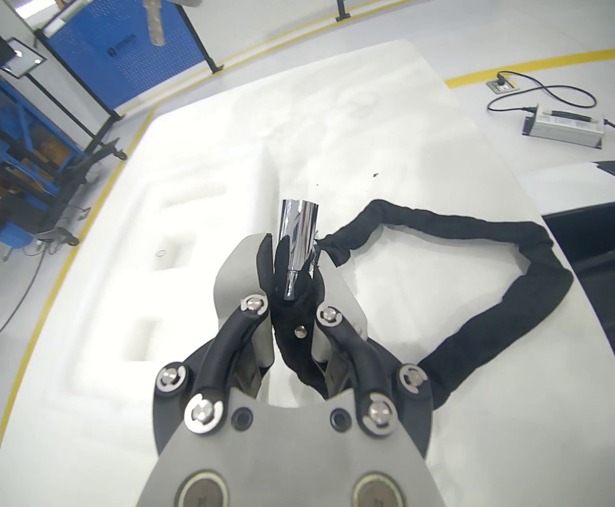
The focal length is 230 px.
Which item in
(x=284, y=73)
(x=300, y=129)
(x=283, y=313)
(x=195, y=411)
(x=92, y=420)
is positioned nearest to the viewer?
(x=195, y=411)

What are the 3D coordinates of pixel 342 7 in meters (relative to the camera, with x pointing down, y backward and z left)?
(-2.399, -2.035, -0.466)

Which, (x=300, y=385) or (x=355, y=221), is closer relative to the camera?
(x=300, y=385)

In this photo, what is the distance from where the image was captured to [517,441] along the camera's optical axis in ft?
0.404

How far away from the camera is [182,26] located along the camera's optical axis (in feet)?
7.031

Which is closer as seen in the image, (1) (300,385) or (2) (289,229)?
(2) (289,229)

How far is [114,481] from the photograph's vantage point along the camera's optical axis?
0.172 metres

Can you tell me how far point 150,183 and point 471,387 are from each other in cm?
42.3

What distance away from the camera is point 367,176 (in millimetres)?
267

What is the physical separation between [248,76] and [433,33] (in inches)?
61.59

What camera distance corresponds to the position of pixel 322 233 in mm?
246

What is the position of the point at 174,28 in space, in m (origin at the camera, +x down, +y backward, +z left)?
(-2.345, -2.153, 1.221)

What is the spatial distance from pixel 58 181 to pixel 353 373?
304.7 centimetres

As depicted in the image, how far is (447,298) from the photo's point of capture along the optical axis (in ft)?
0.580

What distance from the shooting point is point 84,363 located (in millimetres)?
211

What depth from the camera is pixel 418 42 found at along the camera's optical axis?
1.488 metres

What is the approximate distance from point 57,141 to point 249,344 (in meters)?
3.551

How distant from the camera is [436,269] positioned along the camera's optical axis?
191mm

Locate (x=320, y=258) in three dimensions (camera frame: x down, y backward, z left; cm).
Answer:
(0.0, -12.1, -1.4)

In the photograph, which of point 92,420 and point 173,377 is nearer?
point 173,377

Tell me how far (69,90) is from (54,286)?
2.542 m

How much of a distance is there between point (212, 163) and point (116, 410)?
0.286m

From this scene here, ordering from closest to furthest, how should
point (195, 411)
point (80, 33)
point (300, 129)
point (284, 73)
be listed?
point (195, 411) → point (300, 129) → point (284, 73) → point (80, 33)
